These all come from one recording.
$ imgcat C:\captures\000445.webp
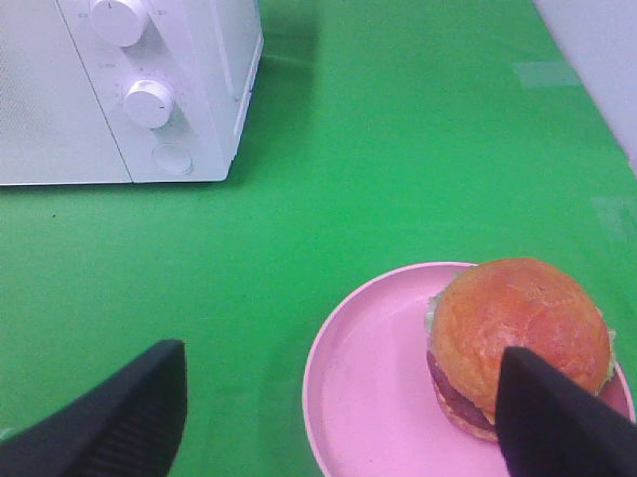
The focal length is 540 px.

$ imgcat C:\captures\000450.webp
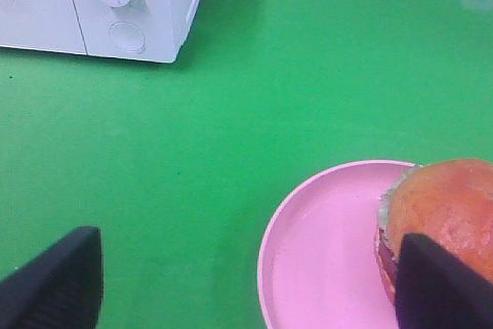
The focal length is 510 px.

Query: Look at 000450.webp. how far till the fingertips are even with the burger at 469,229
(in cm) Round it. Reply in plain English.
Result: For the fingertips to be even with the burger at 469,229, the arm must advance 15 cm.
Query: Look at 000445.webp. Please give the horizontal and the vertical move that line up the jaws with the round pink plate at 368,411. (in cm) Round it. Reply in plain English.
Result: You point straight at the round pink plate at 368,411 after moving 2 cm right and 17 cm down.
